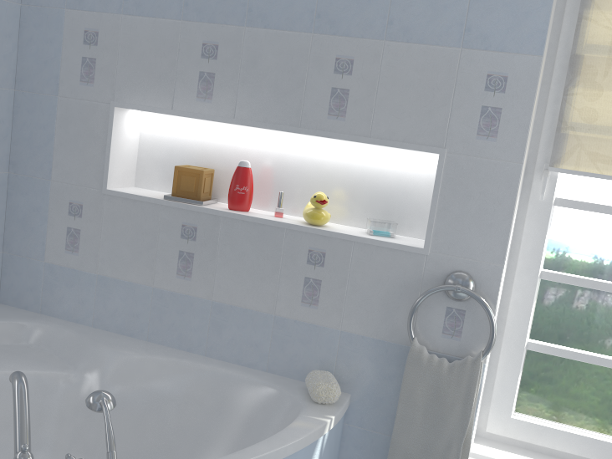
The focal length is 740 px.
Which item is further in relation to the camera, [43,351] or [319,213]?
[43,351]

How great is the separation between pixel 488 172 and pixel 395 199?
1.33 feet

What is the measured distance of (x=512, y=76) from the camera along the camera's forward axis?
7.69 ft

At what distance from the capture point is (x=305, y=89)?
8.42ft

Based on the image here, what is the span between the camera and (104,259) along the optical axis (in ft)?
9.51

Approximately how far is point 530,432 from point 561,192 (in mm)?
848

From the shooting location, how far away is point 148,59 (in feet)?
9.03

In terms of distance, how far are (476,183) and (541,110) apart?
368 mm

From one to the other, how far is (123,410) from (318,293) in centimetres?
82

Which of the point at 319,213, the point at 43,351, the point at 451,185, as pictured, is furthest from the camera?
the point at 43,351

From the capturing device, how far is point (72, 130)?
289 cm

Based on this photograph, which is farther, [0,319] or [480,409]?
[0,319]

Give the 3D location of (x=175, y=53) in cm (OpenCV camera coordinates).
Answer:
(-48, -64, 271)

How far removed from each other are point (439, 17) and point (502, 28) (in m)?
0.20

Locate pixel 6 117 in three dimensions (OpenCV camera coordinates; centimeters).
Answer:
(-119, -45, 294)

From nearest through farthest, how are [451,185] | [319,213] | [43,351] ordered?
1. [451,185]
2. [319,213]
3. [43,351]

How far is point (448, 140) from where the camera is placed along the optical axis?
2425mm

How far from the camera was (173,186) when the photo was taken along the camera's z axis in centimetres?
280

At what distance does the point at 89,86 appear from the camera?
285cm

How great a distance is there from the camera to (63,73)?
2878 mm

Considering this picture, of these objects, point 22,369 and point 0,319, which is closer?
point 22,369

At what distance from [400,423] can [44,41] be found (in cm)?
197

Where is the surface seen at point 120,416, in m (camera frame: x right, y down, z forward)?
(-0.66, 0.67, 2.64)
